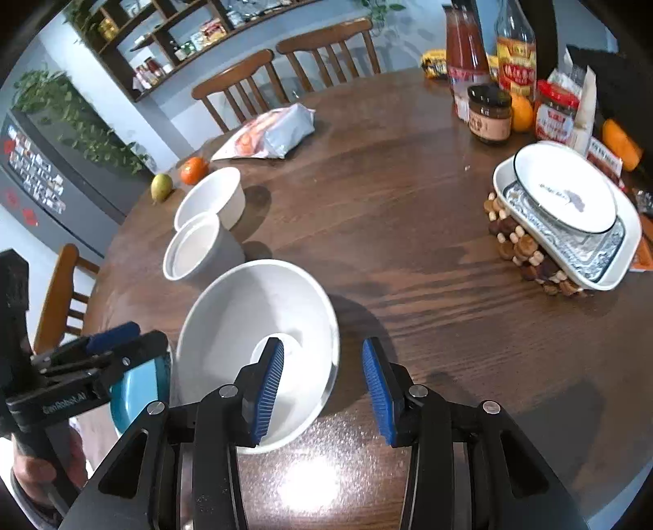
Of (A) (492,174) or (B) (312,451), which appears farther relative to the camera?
(A) (492,174)

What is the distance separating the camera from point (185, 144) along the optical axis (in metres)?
1.24

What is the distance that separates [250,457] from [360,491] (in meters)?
0.10

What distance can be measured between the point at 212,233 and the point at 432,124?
0.33m

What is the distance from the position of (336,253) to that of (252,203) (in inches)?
6.52

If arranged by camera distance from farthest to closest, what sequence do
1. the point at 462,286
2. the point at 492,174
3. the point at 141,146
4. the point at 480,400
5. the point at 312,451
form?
the point at 141,146 → the point at 492,174 → the point at 462,286 → the point at 312,451 → the point at 480,400

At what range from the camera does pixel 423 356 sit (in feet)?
0.56

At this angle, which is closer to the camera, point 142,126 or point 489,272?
point 489,272

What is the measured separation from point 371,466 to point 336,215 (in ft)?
0.78

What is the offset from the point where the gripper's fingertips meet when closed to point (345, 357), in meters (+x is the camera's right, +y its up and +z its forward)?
(0.015, -0.026, 0.063)

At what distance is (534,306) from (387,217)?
16.3 centimetres

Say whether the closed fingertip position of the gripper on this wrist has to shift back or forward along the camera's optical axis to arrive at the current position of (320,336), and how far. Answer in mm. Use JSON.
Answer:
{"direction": "forward", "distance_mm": 45}

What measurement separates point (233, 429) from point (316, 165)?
331 millimetres

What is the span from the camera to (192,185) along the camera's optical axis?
0.43m

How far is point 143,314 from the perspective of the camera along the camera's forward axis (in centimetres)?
31.9

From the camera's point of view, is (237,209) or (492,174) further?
(237,209)

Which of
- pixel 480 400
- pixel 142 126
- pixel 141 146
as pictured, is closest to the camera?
pixel 480 400

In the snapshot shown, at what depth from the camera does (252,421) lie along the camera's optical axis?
67 millimetres

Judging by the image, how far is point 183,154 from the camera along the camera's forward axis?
1.23 m

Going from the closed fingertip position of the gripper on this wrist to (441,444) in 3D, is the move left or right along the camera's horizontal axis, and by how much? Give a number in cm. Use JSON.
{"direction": "right", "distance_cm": 3.0}

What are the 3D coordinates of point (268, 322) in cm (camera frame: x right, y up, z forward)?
(-4.9, -3.8, 21.5)

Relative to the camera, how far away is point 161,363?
21.9 centimetres

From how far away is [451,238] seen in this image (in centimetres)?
20.6

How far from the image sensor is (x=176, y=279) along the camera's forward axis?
0.22 meters

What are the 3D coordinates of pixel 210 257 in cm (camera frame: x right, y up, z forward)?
(-10.7, 2.0, 21.8)

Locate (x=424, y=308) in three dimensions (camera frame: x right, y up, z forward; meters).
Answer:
(0.080, -0.024, 0.188)

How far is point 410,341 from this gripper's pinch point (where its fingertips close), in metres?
0.08
